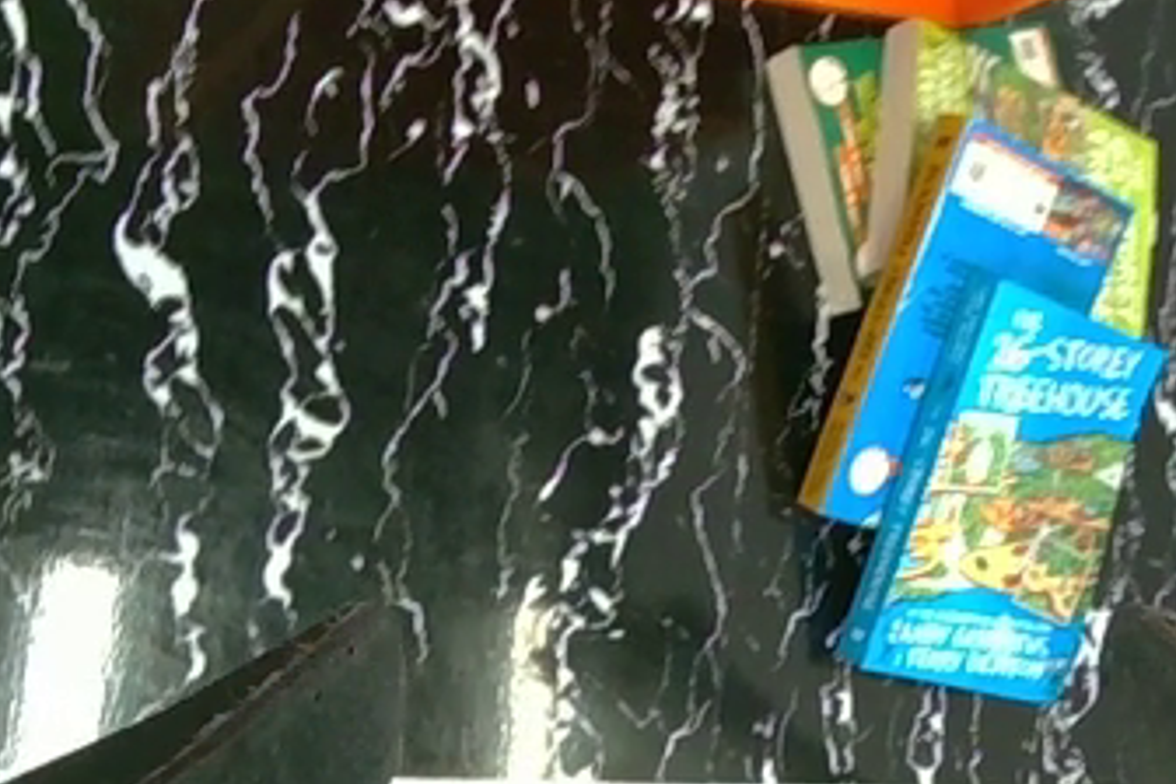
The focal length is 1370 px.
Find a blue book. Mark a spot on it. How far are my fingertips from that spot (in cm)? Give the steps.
Where the fingertips would meet: pixel (764, 638), depth ≈ 14.9 cm
Blue book: pixel (981, 572), depth ≈ 68.5 cm
Forward = object depth − fingertip depth = 68.5 − 14.9 = 53.6 cm
Right of the fingertips ≈ 10.2 cm
Down from the fingertips ≈ 3.7 cm
Distance = √(forward² + right² + down²) = √(53.6² + 10.2² + 3.7²) = 54.7 cm
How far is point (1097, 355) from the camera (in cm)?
69.4
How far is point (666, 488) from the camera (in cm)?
61.9
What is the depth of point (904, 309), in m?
0.641
